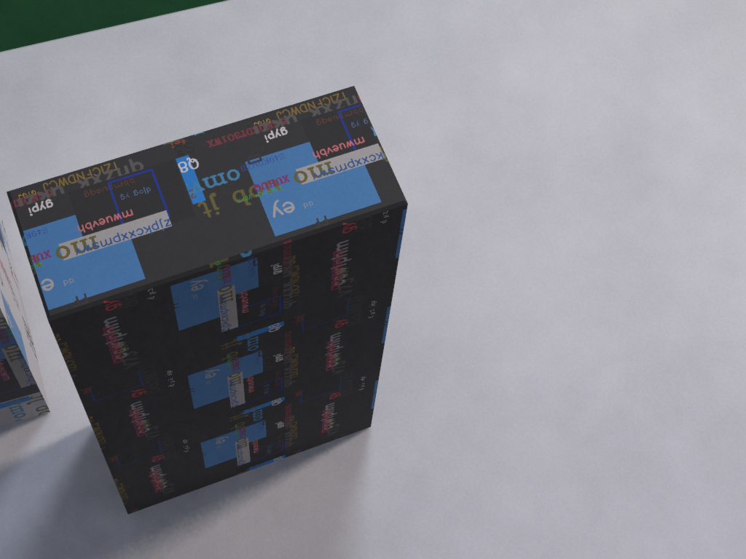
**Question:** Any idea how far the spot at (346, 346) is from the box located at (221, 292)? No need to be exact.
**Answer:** ~7cm

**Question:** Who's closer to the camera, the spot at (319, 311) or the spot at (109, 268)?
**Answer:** The spot at (109, 268) is nearer.

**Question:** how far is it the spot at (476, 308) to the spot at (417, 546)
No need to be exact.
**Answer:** Around 9cm, point to point.

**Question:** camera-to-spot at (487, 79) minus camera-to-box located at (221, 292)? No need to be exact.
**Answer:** The spot at (487, 79) sits 21cm further back.

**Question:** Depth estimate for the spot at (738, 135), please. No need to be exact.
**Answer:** The camera is 53cm from the spot at (738, 135).

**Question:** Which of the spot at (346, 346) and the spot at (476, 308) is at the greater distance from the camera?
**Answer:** the spot at (476, 308)

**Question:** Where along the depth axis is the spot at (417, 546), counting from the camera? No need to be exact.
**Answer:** Its depth is about 45cm.

